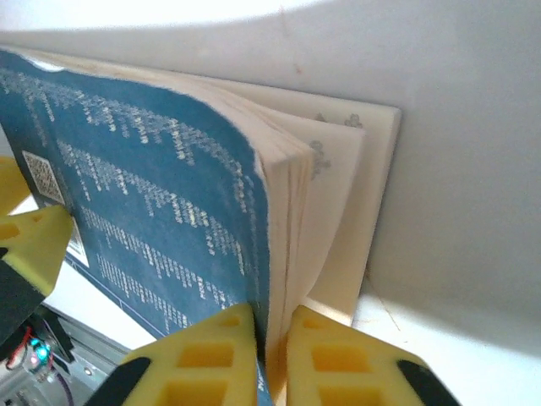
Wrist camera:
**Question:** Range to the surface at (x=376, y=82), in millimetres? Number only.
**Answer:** 70

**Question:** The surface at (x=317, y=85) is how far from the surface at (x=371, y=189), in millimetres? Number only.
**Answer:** 27

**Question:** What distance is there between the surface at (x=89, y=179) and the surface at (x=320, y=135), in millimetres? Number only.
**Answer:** 105

